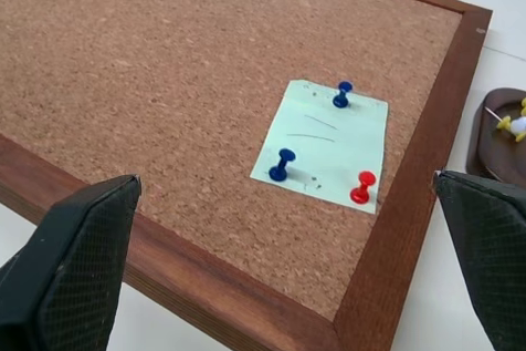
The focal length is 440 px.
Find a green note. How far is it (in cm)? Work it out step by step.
Location: (325, 140)
Edge pixels: (269, 126), (383, 159)
Size in the image = sqrt((383 - 269)^2 + (159 - 126)^2) = 119 px
True size: about 5.0 cm
Distance = focal length * true size / size in the image = 440 * 5.0 / 119 = 18.5 cm
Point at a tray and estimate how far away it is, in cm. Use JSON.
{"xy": [498, 165], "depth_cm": 19.1}
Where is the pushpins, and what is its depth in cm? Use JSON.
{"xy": [344, 93], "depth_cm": 20.3}
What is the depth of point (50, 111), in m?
0.19
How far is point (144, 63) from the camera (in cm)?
22.0
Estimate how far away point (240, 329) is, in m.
0.12
